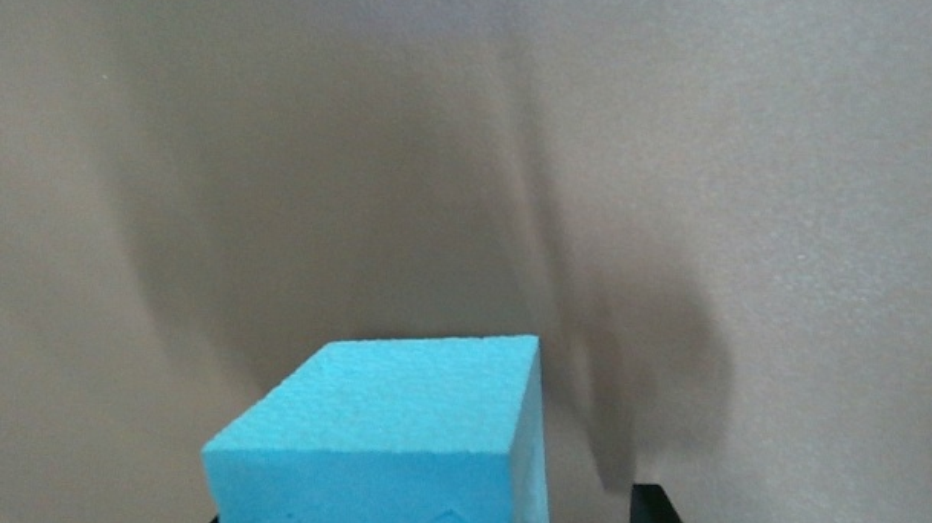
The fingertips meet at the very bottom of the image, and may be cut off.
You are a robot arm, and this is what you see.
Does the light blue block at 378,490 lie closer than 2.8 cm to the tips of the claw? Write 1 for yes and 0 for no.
0

